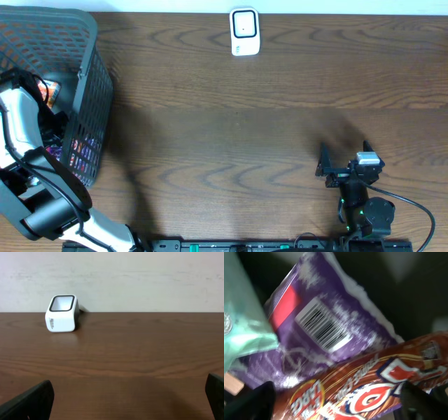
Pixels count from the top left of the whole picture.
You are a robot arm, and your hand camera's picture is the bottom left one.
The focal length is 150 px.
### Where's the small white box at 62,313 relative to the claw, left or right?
left

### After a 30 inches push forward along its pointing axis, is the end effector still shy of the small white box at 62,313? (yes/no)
no

